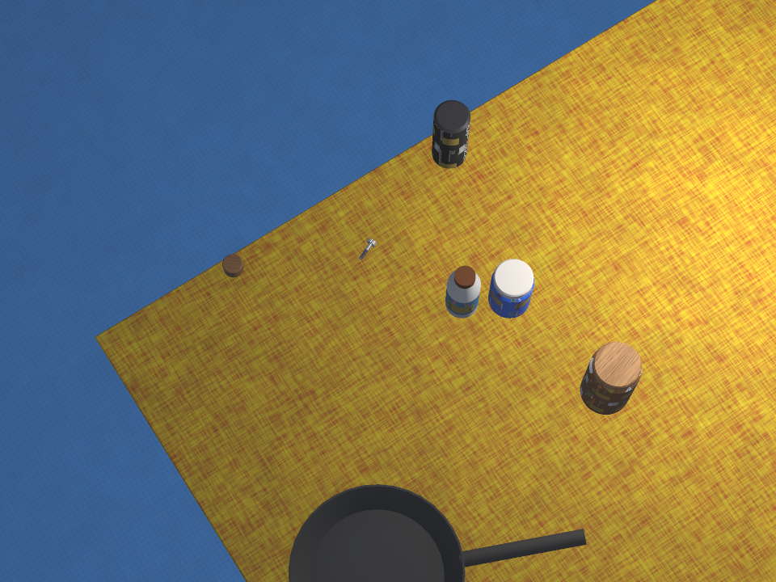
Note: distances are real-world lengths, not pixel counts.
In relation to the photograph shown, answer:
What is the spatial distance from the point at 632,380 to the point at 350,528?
44.2 cm

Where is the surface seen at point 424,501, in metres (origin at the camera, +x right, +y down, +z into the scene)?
(0.051, 0.290, 2.148)

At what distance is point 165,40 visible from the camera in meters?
3.403

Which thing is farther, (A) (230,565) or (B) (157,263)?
(B) (157,263)

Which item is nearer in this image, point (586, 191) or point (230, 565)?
point (586, 191)

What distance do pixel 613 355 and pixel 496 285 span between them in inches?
7.69

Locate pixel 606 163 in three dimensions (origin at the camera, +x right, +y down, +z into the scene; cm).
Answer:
(33.1, -19.3, 236.1)

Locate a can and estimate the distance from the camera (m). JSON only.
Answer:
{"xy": [450, 133], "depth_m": 2.237}

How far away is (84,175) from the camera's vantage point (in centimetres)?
329.9

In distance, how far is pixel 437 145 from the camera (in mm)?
2294

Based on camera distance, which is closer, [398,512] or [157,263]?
[398,512]

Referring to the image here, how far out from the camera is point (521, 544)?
2113mm

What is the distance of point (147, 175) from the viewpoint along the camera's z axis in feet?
10.822

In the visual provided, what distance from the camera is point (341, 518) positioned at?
2.179 meters

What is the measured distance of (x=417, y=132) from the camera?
332.9 centimetres

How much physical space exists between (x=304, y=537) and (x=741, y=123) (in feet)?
3.009

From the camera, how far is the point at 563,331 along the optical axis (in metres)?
2.274

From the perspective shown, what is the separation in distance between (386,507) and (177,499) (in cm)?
98.8
